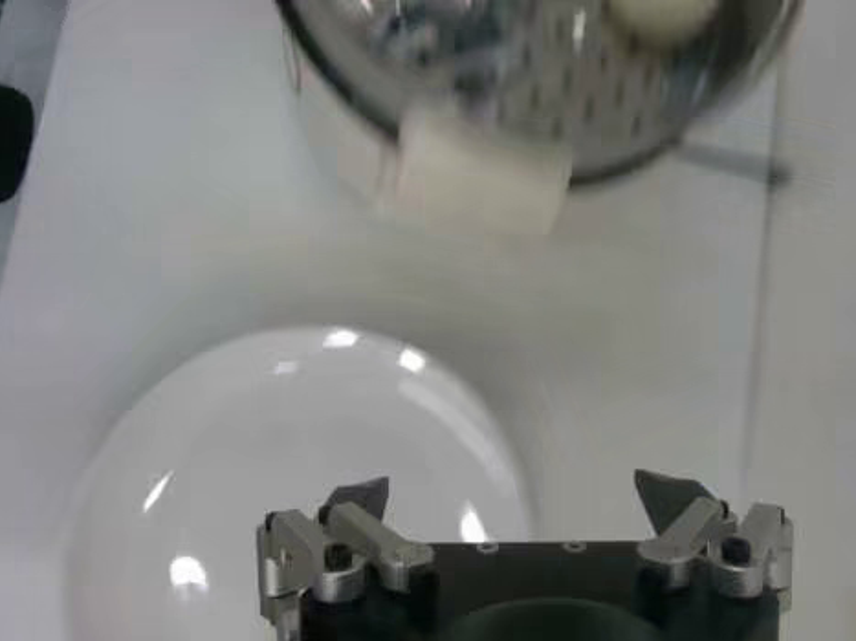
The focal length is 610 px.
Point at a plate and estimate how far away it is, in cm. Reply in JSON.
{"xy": [230, 477], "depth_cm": 42.2}
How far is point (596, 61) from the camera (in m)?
0.369
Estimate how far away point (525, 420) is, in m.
0.483
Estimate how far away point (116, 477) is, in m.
0.395
